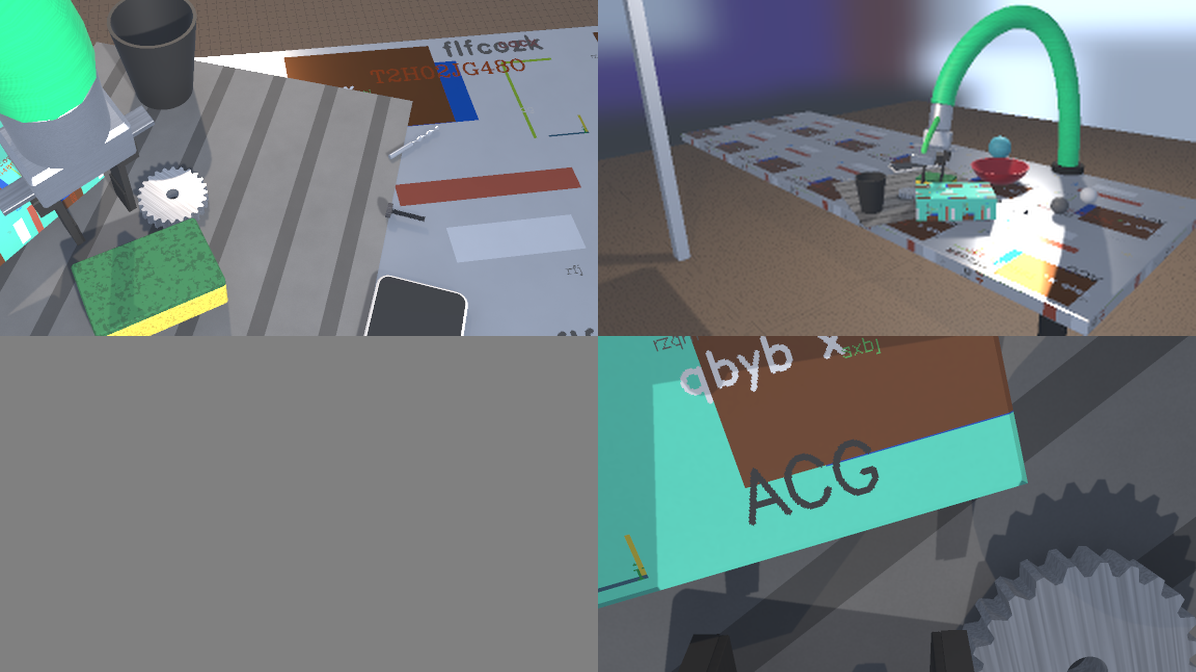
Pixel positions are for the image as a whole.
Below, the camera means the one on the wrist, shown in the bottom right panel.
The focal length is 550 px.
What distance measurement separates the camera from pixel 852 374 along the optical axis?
6.0cm

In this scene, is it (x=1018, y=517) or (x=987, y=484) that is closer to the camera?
(x=987, y=484)

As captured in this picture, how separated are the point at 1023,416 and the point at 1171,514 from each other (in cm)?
4.4

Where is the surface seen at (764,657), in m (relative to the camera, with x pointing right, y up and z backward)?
(-0.031, -0.036, -0.127)

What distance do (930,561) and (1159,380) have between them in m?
0.064

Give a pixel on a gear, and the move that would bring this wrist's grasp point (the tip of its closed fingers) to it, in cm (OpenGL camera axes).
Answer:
(1083, 619), offset (5.4, 0.7, -1.1)

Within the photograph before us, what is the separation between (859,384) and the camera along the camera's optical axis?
0.061 m

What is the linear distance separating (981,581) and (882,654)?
29mm

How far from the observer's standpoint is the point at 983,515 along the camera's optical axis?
0.124 m

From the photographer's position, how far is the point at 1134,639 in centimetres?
12.5

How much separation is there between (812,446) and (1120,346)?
0.084m

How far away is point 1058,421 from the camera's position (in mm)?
120

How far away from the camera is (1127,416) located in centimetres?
12.1

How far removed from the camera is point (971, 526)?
0.124 m

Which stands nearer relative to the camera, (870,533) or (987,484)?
(987,484)

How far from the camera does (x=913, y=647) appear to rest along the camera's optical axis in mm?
131

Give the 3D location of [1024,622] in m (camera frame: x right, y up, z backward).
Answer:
(0.028, -0.026, -0.120)
